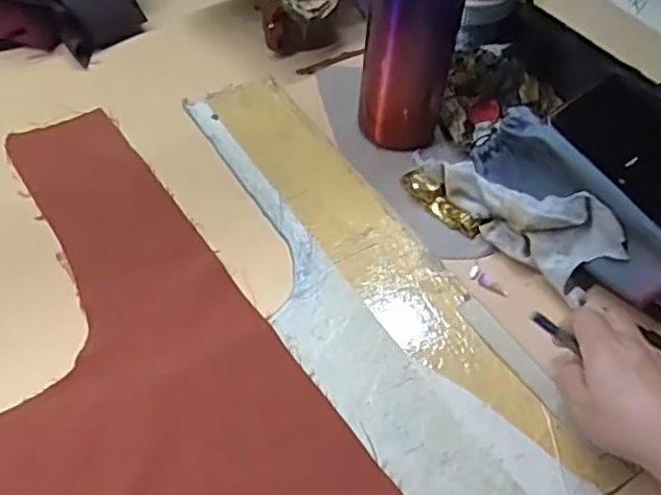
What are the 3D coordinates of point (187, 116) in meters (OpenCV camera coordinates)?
(-0.130, -0.120, 0.591)

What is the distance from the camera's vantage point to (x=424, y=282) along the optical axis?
490mm

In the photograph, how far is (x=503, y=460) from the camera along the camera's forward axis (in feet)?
1.331

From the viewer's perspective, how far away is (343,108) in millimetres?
617

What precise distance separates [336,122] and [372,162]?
0.061m

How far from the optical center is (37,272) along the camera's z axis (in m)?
0.479

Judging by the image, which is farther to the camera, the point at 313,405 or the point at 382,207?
the point at 382,207

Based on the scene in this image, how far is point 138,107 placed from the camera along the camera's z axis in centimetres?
59.7

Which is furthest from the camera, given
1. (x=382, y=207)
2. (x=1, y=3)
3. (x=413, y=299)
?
(x=1, y=3)

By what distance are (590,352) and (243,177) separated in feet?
1.004

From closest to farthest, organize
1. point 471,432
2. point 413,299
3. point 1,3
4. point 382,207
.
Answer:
point 471,432 < point 413,299 < point 382,207 < point 1,3

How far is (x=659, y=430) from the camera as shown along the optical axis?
346mm

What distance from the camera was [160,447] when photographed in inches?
15.46

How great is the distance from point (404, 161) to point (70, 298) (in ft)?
0.974

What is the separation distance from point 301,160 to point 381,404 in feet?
0.769

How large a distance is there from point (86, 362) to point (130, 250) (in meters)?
0.098

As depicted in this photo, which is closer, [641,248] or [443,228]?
[641,248]

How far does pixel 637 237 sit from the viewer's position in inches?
17.70

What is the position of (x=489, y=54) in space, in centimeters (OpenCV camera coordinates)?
(14.3, -17.3, 58.0)

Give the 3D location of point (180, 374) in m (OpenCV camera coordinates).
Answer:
(-0.099, 0.084, 0.427)

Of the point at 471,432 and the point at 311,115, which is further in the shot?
the point at 311,115

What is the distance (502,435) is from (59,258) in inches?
13.47

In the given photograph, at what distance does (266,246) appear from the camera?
1.652ft
